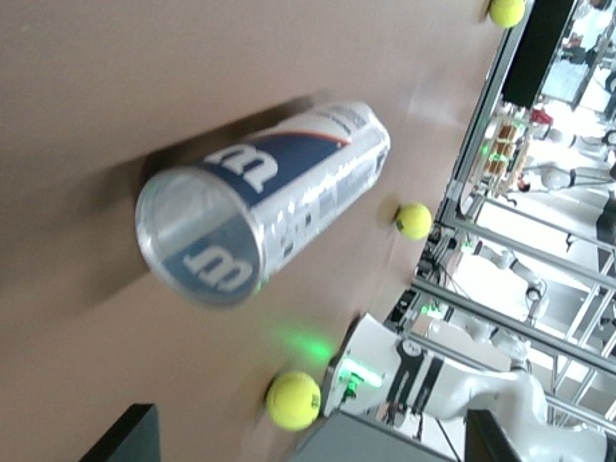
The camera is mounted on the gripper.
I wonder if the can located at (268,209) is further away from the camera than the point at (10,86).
yes

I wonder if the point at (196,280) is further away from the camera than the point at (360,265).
no

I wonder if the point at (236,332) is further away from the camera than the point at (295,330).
no

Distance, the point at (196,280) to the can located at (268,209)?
2.3 inches

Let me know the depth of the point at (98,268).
10.4 inches

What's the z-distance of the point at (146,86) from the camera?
9.6 inches

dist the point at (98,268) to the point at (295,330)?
15.5 inches

